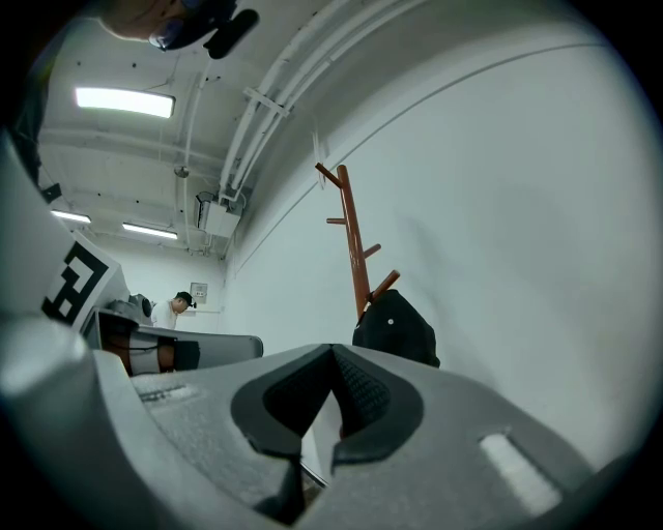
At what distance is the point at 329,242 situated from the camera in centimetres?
80.9

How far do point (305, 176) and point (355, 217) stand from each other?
1060mm

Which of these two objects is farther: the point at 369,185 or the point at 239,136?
the point at 239,136

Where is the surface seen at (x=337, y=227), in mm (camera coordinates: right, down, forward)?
(23, -186, 788)

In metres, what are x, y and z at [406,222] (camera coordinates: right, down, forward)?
(0.260, -0.146, 0.513)

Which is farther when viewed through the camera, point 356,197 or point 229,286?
point 229,286

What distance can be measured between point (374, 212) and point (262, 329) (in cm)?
134.8

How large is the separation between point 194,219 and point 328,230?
308.9cm

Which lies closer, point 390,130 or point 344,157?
point 390,130

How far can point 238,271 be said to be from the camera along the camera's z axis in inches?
97.30

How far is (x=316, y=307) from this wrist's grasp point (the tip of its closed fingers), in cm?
71.9

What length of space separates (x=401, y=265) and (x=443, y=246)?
0.148m

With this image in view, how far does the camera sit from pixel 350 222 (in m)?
0.371

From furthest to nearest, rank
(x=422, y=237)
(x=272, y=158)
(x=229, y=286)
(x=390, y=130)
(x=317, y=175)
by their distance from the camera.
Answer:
(x=229, y=286), (x=272, y=158), (x=317, y=175), (x=390, y=130), (x=422, y=237)

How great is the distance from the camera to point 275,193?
1681 mm

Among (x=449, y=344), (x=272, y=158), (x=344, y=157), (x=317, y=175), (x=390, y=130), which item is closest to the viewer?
(x=449, y=344)

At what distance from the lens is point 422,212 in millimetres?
475

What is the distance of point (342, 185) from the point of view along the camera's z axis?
1.351 feet

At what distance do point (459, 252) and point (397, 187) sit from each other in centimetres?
34.2

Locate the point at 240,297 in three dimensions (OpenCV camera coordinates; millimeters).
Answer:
(-1371, 511, 2119)

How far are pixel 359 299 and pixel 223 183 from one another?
2.116m

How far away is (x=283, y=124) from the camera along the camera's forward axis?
165.7 cm

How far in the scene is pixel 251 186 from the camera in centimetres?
248.0

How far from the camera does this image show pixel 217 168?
195.8 cm

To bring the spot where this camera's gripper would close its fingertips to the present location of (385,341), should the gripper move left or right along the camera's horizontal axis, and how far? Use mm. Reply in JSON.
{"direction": "right", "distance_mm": 79}

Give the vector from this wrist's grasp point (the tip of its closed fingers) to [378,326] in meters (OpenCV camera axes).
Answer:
(0.074, 0.039, 0.109)

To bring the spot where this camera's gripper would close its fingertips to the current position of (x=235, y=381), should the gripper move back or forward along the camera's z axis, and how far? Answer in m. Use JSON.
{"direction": "back", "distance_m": 0.056}
